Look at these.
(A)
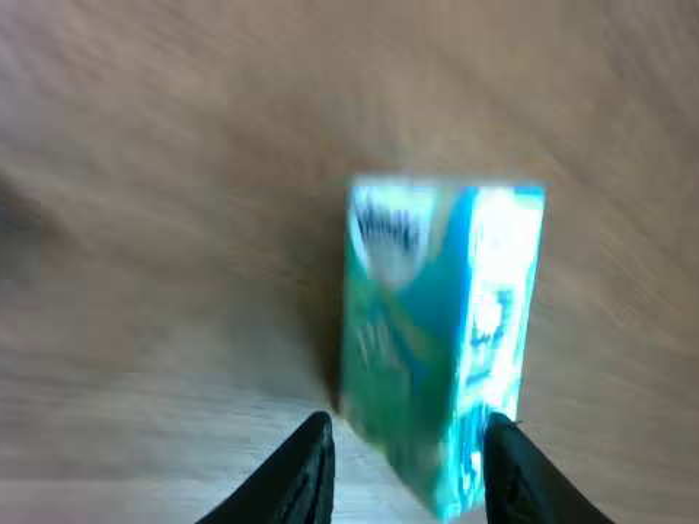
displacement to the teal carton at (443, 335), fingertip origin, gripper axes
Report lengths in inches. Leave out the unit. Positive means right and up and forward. [0.3, 0.8, 0.2]
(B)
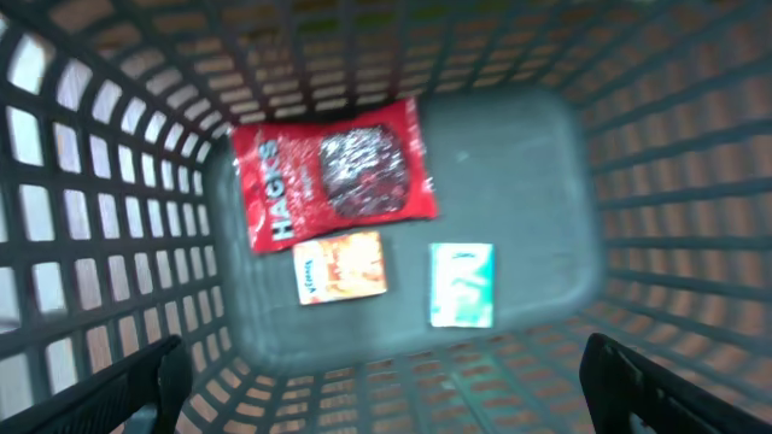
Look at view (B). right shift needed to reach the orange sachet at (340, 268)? Nope
